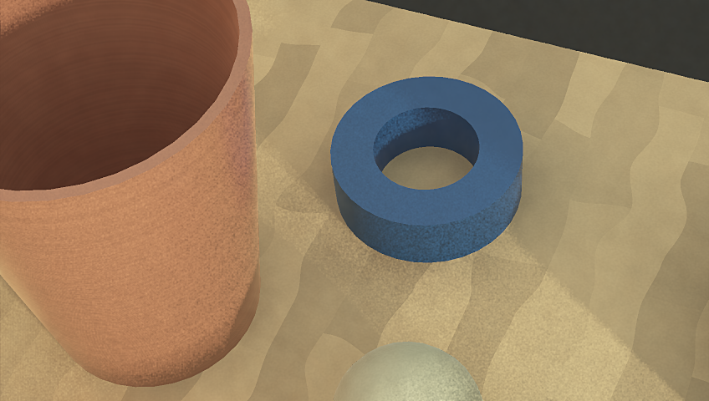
| depth to pixel <235, 273> | 33.8 centimeters |
| viewer distance to pixel <302, 49> | 43.7 centimeters |
| pixel <226, 150> range from camera | 29.4 centimeters |
